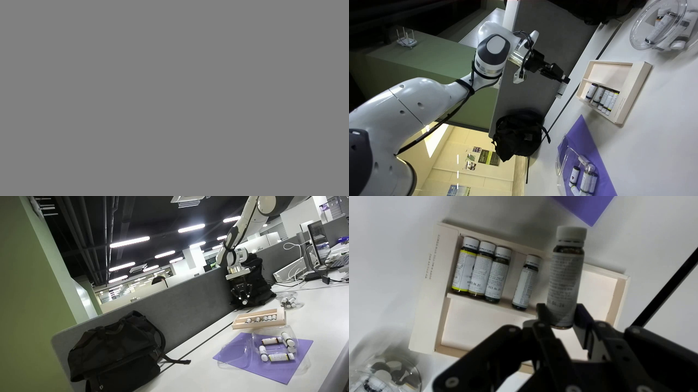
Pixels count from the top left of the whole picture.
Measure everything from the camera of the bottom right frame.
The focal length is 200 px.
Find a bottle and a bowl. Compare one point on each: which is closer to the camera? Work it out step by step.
Bottle: at (566, 277), depth ≈ 15.5 cm
Bowl: at (416, 375), depth ≈ 30.8 cm
Comparison: 15.5 < 30.8
Closer: bottle
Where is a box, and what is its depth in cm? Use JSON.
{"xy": [477, 325], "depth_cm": 30.5}
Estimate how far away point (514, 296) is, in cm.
28.6
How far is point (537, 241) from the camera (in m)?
0.30
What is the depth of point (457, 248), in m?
0.27
